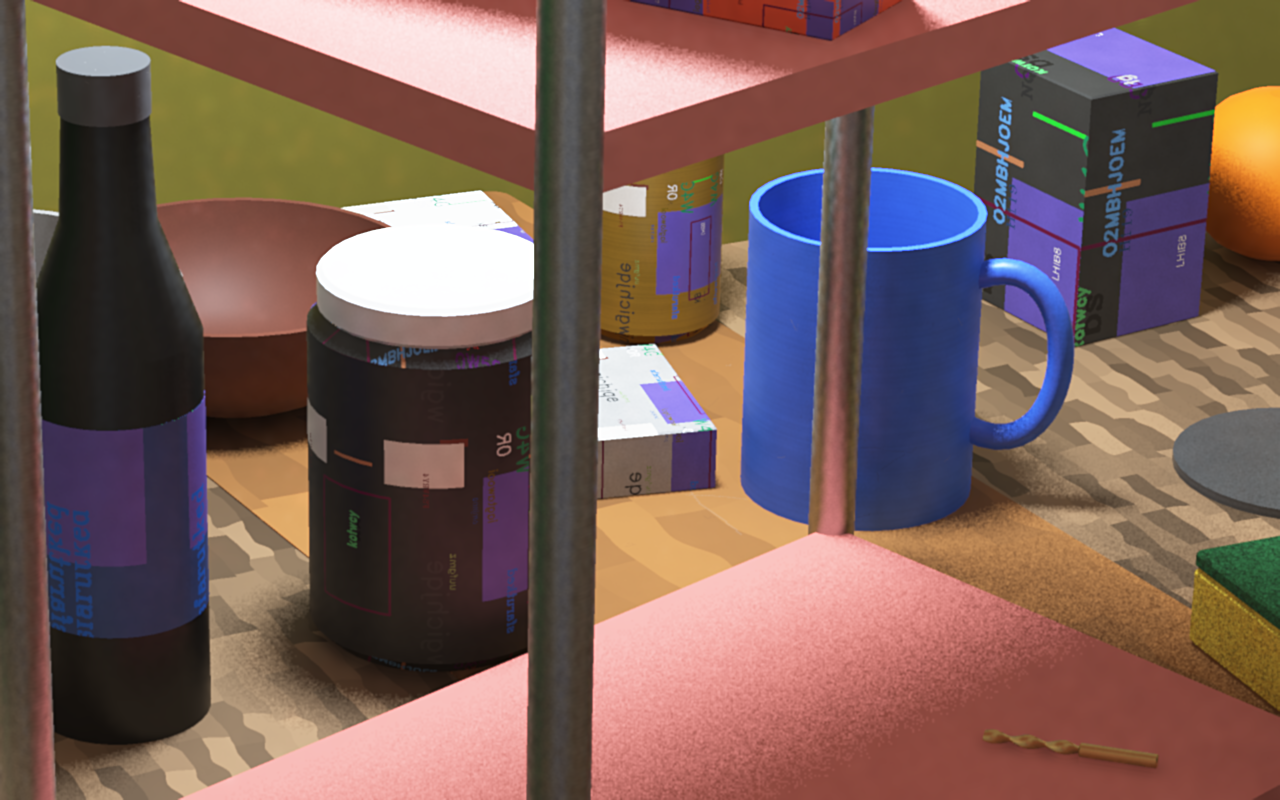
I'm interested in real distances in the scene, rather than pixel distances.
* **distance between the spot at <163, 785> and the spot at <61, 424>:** 0.12 metres.
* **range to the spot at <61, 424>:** 1.32 metres.
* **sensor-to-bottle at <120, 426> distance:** 1.32 metres.
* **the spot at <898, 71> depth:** 1.07 metres.
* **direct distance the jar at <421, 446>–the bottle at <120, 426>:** 0.11 metres.
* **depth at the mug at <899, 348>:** 1.50 metres.
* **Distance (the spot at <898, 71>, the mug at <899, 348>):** 0.44 metres.
